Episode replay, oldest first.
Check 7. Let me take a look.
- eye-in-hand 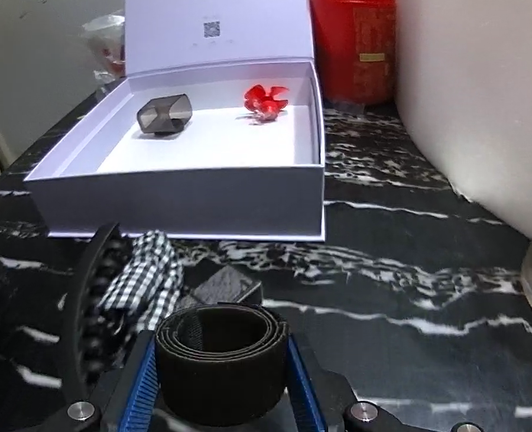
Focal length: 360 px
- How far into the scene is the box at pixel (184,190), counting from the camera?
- Its depth is about 22.9cm.
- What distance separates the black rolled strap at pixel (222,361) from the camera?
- About 9.2cm from the camera.
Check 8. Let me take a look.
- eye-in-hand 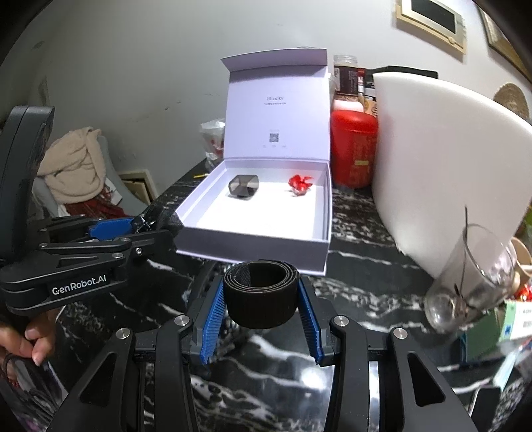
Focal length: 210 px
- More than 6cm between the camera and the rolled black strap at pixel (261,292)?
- Yes
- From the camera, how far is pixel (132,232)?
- 16.1cm, roughly.
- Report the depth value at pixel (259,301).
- The camera is 9.7cm from pixel (259,301).
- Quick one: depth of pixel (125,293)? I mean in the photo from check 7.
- Depth: 15.5cm.
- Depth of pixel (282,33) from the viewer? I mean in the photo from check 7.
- About 37.0cm from the camera.
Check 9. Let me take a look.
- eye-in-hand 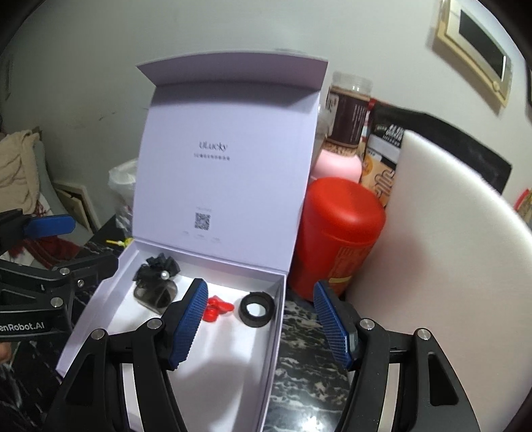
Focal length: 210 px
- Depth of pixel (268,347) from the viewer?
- Depth: 20.9cm.
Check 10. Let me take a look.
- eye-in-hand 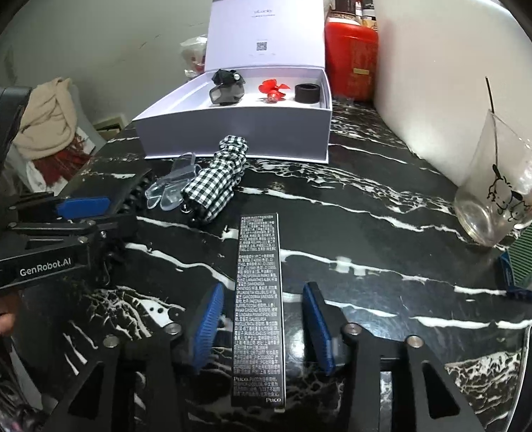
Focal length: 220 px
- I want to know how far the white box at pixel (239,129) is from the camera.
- It's about 20.0cm away.
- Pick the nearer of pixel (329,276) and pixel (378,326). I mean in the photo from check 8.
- Pixel (378,326), it seems.
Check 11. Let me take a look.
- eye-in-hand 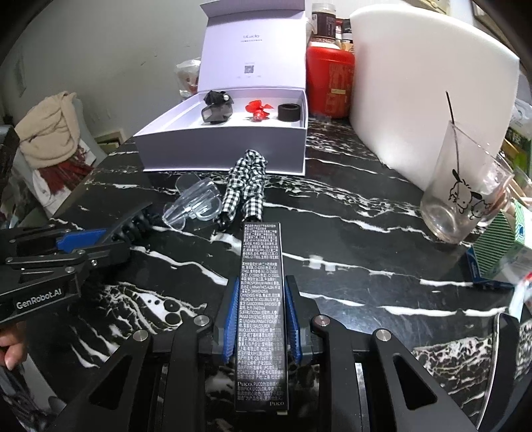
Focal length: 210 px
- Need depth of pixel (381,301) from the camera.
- Estimated at 12.7cm.
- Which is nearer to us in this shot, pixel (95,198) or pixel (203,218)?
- It's pixel (203,218).
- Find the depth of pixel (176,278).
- That's 14.7cm.
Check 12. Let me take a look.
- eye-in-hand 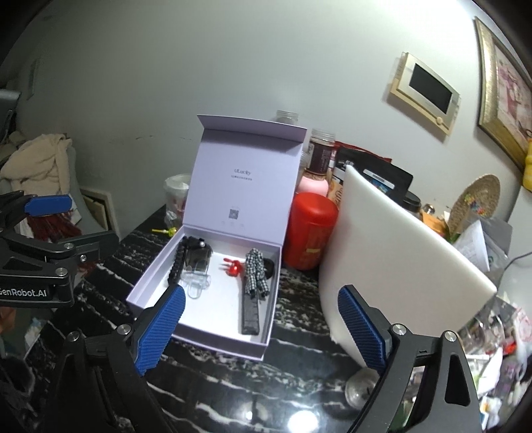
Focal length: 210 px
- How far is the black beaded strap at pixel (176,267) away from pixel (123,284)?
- Around 12.5cm.
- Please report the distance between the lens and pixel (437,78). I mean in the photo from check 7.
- About 27.5cm from the camera.
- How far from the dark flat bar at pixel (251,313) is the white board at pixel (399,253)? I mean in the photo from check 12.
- Roughly 24.1cm in a straight line.
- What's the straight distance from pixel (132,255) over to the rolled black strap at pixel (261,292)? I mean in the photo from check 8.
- That's roughly 9.0cm.
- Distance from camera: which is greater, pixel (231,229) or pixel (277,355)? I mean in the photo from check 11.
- I'd go with pixel (231,229).
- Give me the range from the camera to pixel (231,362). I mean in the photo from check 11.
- Maybe 10.7cm.
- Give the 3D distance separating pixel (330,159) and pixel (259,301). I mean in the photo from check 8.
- Roughly 35.0cm in a straight line.
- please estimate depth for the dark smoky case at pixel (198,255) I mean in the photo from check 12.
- 39.1cm, roughly.
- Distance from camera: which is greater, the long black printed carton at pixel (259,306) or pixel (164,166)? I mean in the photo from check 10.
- Pixel (164,166) sits farther back.
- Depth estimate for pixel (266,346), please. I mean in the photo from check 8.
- About 18.8cm from the camera.
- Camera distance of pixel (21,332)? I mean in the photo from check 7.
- About 19.5cm from the camera.
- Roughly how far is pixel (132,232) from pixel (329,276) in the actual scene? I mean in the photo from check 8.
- Around 23.0cm.
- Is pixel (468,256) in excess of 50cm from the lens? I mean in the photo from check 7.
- No
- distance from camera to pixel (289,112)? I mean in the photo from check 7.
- It's roughly 39.7cm from the lens.
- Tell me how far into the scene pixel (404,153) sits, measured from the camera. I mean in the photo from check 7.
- Estimated at 32.9cm.
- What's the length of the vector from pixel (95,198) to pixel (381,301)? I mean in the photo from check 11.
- About 36.2cm, straight-line.
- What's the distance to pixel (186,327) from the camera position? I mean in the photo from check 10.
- About 7.5cm from the camera.
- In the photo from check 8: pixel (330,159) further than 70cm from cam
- No
